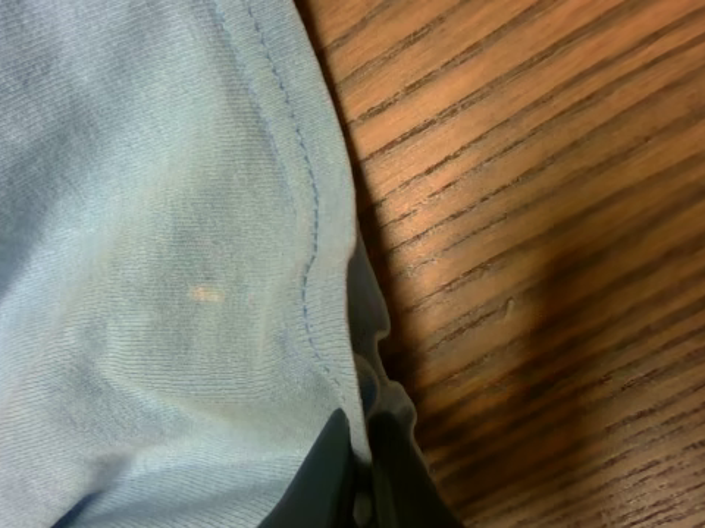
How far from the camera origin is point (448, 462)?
4.04 inches

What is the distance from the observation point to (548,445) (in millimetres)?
97

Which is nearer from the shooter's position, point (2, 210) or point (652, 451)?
point (652, 451)

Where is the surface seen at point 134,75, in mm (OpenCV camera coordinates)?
(-52, -45, 115)

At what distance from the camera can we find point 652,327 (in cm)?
9.0

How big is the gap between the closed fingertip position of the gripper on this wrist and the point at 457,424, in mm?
22

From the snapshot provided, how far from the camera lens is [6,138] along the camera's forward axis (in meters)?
0.118

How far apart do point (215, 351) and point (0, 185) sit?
70 mm

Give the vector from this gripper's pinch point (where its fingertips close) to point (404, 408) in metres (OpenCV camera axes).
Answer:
(0.010, -0.003, 0.008)

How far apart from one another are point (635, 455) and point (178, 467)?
10.4cm

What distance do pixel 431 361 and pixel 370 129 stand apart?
52 millimetres

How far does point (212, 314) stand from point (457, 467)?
6.5cm

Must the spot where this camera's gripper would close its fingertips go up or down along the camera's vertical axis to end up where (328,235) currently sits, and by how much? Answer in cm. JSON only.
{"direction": "up", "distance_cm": 4.1}

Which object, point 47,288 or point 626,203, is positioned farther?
point 47,288

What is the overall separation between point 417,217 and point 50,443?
4.36 inches

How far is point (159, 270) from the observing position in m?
0.114

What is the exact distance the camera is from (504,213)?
0.315 ft

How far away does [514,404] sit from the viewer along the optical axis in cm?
9.8

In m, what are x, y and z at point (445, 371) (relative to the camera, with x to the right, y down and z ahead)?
(0.020, 0.023, 0.101)

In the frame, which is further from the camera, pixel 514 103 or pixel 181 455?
pixel 181 455

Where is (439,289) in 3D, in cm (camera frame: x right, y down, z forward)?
(1.9, 0.5, 10.1)

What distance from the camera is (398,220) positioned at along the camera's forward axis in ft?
0.336

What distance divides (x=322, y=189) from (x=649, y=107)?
6.6cm

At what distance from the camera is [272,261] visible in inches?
4.33

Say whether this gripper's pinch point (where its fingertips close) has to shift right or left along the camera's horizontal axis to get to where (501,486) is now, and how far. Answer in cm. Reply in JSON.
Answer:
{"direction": "right", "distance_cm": 3.0}
